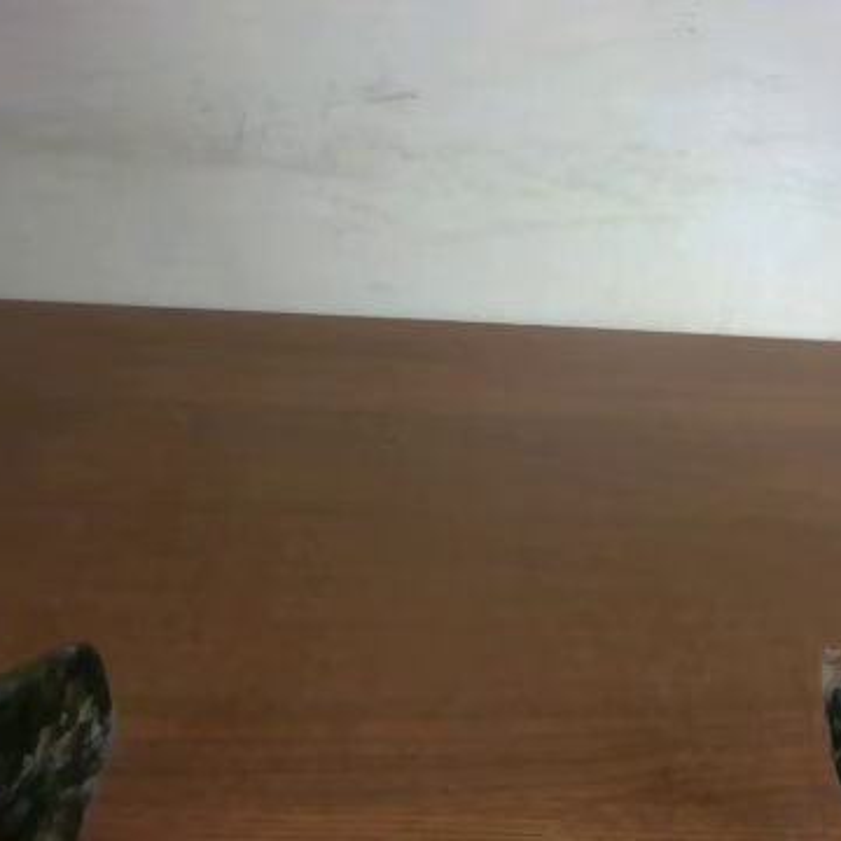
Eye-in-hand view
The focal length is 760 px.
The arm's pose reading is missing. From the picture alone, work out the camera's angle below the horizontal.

31 degrees.

